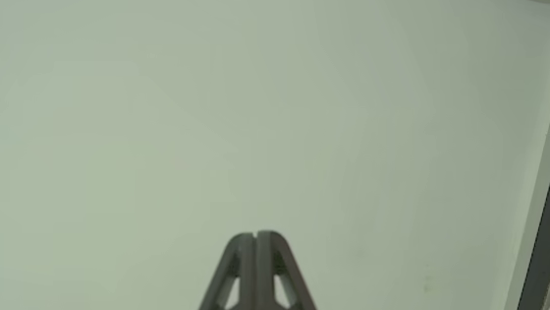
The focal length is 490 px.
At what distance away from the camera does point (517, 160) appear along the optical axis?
26.54 inches

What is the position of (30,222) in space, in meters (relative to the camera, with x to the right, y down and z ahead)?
(-0.324, 0.089, 0.617)

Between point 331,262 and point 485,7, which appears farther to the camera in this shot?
point 331,262

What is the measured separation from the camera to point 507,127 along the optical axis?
65.6 centimetres

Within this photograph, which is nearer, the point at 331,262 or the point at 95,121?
the point at 95,121

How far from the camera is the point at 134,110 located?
0.59 metres

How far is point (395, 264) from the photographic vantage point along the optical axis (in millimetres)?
717

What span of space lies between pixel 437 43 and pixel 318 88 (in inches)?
5.84

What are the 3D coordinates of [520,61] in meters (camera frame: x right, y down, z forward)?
(0.298, -0.112, 0.627)

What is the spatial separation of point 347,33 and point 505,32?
19.0 centimetres

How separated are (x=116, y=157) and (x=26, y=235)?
0.17 metres

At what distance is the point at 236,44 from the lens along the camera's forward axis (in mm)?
578

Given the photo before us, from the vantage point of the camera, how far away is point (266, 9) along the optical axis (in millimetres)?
569

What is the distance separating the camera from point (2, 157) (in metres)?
0.58

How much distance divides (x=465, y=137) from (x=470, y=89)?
0.06m

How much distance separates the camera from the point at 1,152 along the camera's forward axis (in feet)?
1.90

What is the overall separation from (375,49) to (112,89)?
1.035 feet

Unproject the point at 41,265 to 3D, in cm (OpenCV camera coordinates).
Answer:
(-32.4, 15.2, 64.2)

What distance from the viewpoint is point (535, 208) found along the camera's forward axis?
2.273 feet

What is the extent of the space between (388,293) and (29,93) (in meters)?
0.57

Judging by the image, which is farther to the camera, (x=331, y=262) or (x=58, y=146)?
(x=331, y=262)
